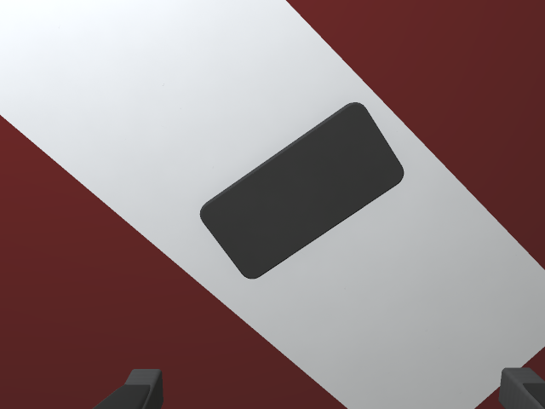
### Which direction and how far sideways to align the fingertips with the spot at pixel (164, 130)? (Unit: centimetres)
10.0 centimeters left

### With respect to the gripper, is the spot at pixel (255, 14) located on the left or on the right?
left

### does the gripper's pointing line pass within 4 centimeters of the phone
yes

